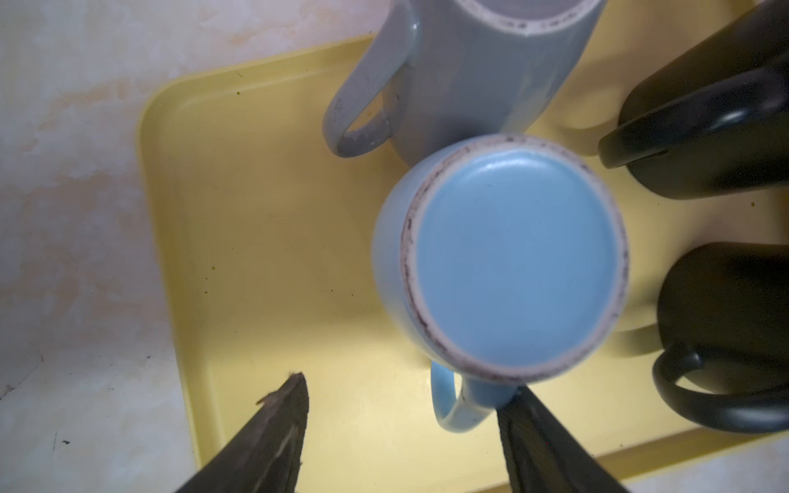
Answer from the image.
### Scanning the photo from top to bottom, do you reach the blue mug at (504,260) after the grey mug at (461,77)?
Yes

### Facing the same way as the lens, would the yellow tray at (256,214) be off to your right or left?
Left

